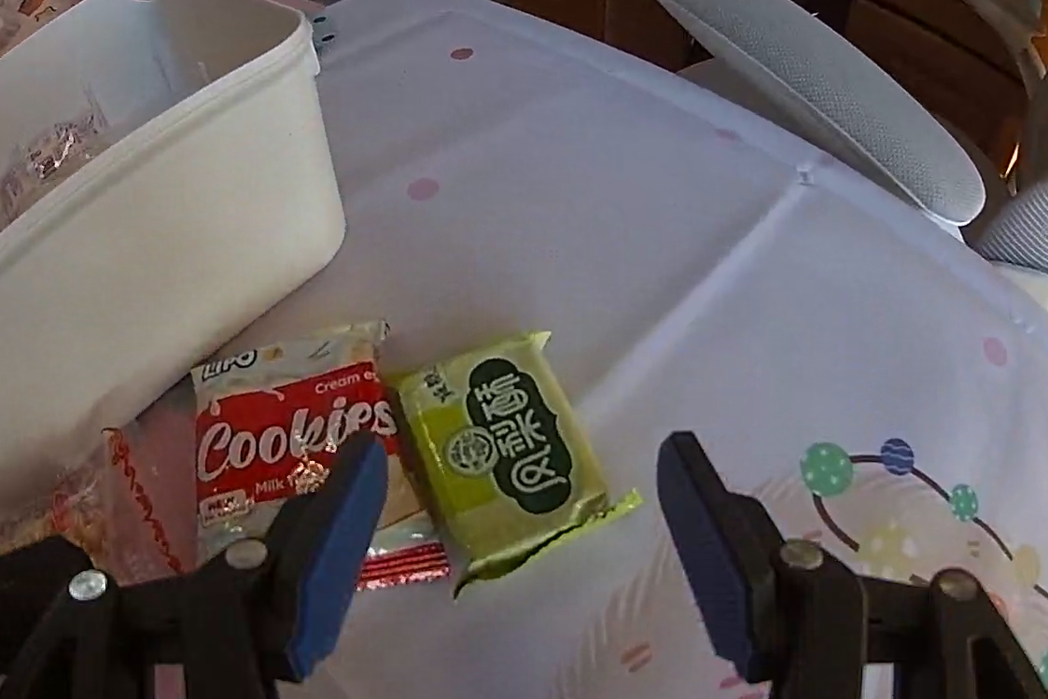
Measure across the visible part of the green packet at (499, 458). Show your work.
True size ≈ 4.1 cm
Endpoints: (426, 484), (581, 430)
Apparent size = √((581 - 426)² + (484 - 430)²) = 164 px
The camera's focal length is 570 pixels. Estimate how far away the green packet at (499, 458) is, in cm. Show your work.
Distance = focal length × true size / apparent size = 570 × 4.1 / 164 = 14.2 cm
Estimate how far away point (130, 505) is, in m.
0.126
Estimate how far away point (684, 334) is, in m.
0.174
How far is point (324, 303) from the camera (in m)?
0.189
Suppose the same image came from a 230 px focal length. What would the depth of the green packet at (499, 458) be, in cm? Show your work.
Distance = focal length × true size / apparent size = 230 × 4.1 / 164 = 5.7 cm
